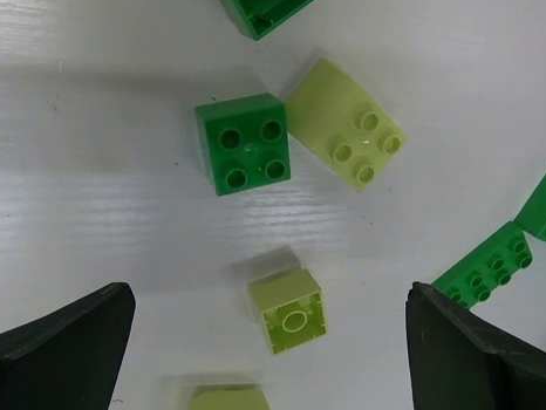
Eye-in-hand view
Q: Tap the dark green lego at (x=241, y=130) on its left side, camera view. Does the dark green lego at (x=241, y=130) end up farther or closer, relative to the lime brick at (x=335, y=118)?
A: closer
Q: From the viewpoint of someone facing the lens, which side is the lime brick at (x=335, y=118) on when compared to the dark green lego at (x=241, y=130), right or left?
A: left
